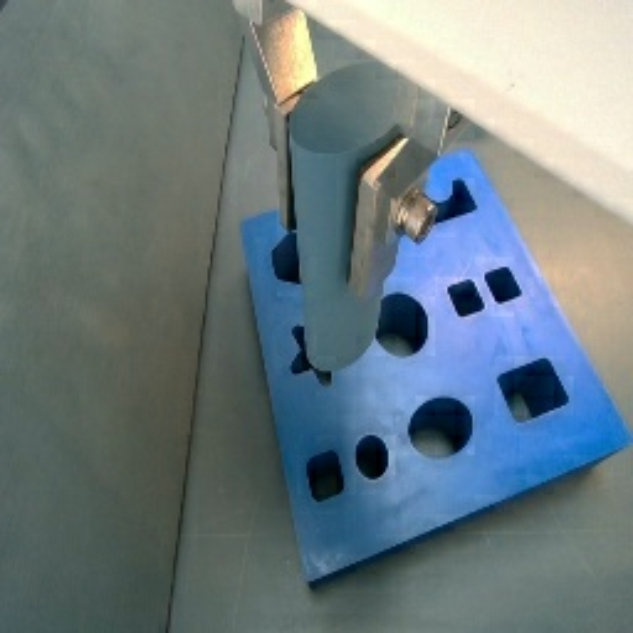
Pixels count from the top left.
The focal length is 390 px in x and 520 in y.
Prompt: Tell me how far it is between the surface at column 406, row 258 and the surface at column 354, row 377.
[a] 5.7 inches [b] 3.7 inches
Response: [b] 3.7 inches

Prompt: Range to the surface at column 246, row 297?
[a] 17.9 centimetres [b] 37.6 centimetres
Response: [b] 37.6 centimetres

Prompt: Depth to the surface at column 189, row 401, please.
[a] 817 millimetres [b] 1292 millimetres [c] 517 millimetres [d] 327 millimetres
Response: [d] 327 millimetres

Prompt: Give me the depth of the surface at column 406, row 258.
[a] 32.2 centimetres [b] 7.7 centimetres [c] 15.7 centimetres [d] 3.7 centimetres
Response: [a] 32.2 centimetres

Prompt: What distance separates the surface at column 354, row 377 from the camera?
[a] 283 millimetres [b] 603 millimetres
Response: [a] 283 millimetres

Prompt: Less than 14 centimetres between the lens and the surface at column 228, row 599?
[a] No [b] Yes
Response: [a] No

